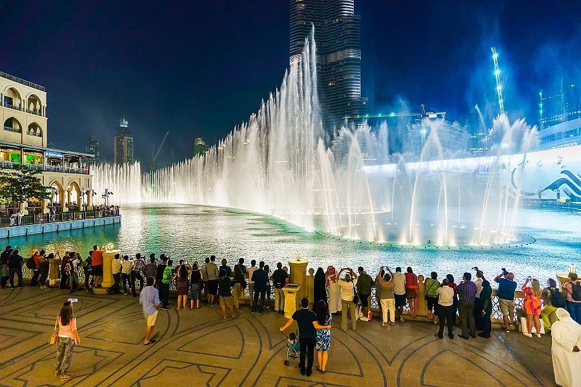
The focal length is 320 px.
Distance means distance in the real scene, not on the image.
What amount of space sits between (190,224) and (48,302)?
24097 mm

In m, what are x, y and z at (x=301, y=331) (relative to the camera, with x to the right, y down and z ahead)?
(0.19, 2.52, 5.87)

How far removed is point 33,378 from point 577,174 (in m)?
73.1

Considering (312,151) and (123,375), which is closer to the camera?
(123,375)

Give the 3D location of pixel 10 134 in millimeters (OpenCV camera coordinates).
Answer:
(-35107, -7393, 40156)

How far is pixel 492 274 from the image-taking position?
14.0 meters

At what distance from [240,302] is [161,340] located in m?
2.79

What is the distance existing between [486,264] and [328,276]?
11.1 metres

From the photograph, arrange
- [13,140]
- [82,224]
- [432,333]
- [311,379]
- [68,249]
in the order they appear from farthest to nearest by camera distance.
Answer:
[13,140] → [82,224] → [68,249] → [432,333] → [311,379]

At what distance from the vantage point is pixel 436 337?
739 centimetres

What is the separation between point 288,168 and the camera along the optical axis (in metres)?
50.5

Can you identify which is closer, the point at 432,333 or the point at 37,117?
the point at 432,333

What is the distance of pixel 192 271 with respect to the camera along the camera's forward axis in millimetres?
9281

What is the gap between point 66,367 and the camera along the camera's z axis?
5.80 metres

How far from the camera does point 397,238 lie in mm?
22484

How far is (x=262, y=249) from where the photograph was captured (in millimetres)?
19375

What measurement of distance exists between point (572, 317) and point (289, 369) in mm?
6593

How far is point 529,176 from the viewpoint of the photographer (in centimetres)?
6281

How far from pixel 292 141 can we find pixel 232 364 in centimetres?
4319

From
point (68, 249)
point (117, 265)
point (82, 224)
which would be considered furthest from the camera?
point (82, 224)

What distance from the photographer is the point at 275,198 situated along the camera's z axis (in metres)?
52.9

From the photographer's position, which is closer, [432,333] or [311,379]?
[311,379]

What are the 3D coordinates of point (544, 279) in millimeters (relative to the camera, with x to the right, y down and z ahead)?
(10664, 3618, 13469)
